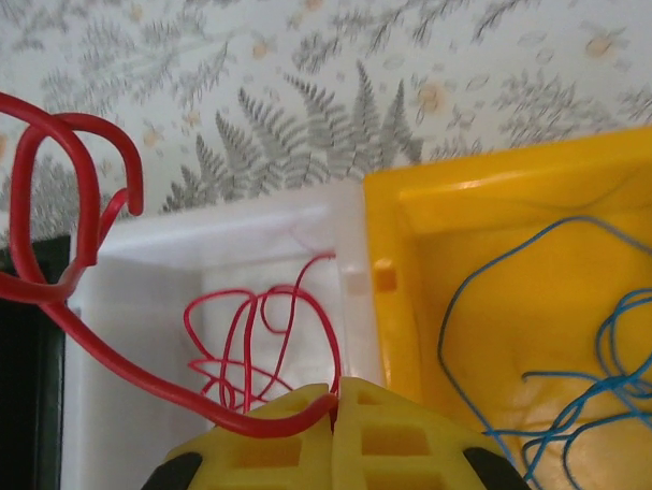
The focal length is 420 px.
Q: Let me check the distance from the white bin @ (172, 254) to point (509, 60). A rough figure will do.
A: 184 mm.
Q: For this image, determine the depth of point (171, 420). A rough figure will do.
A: 195 mm.
